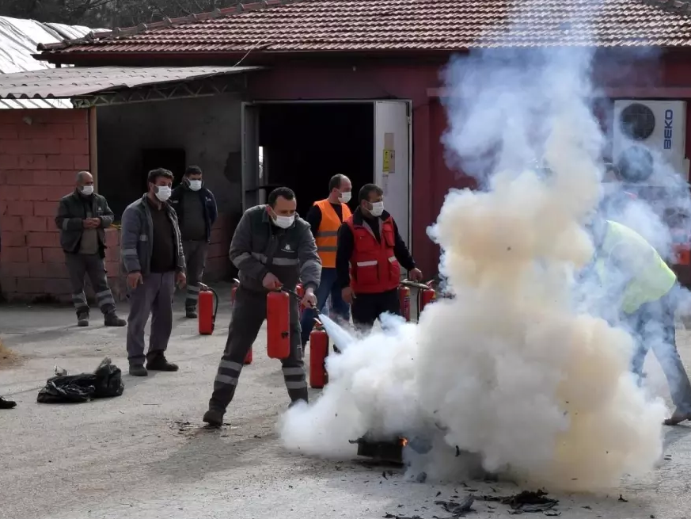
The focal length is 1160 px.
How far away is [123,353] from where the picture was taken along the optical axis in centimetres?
1273

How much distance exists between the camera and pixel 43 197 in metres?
16.4

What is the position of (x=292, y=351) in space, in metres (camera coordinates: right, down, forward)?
(-0.42, 0.73, 9.26)

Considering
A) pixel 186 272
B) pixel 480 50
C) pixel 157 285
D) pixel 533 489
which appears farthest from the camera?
pixel 480 50

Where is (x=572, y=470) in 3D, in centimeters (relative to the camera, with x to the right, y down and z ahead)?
(139, 129, 710)

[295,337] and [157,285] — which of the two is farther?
[157,285]

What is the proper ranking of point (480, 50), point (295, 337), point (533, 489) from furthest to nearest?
point (480, 50) → point (295, 337) → point (533, 489)

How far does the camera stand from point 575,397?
23.4ft

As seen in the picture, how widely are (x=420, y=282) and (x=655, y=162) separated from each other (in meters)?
8.21

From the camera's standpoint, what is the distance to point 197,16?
21.8m

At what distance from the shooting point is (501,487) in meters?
7.20

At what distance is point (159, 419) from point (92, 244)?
5.82 metres

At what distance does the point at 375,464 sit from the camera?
7.81 metres

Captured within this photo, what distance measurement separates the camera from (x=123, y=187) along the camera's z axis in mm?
21083

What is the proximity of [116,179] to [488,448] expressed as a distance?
15038 mm

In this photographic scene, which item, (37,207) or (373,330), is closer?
(373,330)

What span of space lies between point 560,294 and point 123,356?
21.0 ft

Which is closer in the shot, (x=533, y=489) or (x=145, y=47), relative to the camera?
(x=533, y=489)

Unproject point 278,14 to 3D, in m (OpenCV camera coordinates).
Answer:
(-1.22, -4.45, 21.07)

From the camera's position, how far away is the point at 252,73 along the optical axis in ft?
63.9

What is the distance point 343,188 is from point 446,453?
16.9ft

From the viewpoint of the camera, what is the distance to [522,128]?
11.0 meters

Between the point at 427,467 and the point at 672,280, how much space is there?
2.67 m
